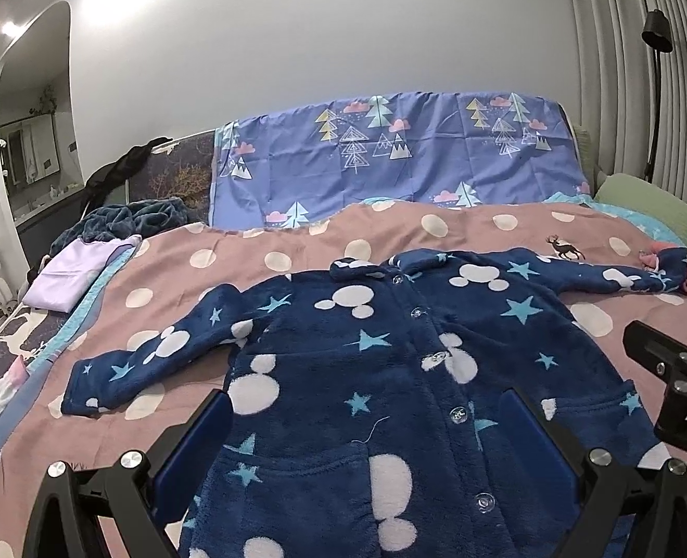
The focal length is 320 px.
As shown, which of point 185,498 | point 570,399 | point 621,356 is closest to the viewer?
point 185,498

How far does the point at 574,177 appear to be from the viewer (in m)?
0.973

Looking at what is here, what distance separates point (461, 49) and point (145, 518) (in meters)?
1.575

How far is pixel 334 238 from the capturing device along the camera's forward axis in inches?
32.08

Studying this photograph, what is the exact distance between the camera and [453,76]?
1124mm

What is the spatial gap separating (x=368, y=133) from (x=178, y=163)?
0.768m

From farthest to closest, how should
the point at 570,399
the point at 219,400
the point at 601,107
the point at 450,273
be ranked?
the point at 601,107
the point at 450,273
the point at 570,399
the point at 219,400

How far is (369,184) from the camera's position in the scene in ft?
3.565

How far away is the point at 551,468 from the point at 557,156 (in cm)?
134.1

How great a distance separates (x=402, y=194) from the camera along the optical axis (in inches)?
42.42

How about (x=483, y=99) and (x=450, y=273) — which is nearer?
(x=450, y=273)

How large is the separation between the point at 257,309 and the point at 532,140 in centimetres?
119.4

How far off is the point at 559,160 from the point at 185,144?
1.511m

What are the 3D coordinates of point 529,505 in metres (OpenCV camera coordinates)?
(0.133, 0.165, 0.160)

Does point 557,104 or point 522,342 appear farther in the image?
point 557,104

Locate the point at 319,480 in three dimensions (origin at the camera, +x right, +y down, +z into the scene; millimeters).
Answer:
(-22, 155, 213)

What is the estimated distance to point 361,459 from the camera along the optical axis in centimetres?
22.7

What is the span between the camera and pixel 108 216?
3.134 feet

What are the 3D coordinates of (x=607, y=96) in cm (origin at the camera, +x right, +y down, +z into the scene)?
(119.3, -89.3, 91.7)

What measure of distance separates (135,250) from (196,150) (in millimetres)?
615

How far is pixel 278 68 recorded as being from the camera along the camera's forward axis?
1.132 m

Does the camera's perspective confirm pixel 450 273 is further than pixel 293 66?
No

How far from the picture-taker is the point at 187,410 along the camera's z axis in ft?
1.021
